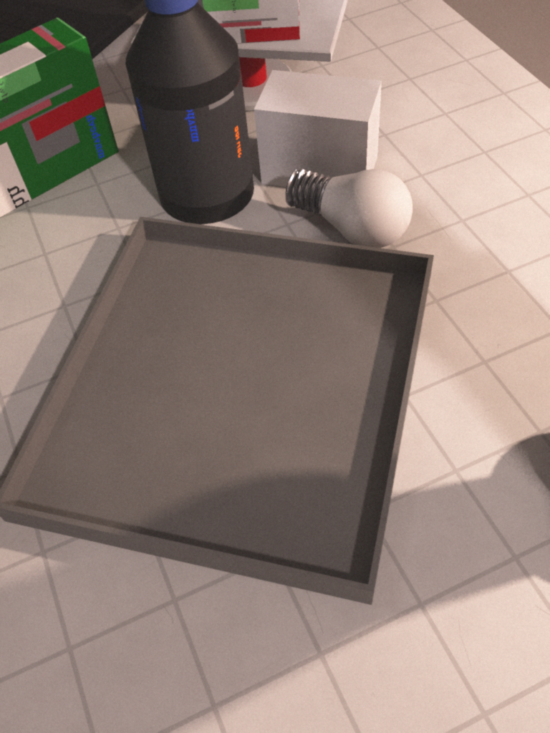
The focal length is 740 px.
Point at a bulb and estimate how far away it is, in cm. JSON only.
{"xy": [355, 203], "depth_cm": 44.9}
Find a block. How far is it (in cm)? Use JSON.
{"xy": [316, 125], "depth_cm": 47.6}
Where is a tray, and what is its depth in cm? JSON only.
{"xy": [233, 406], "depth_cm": 41.5}
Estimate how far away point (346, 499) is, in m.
0.377
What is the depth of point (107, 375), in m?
0.433
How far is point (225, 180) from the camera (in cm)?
48.5
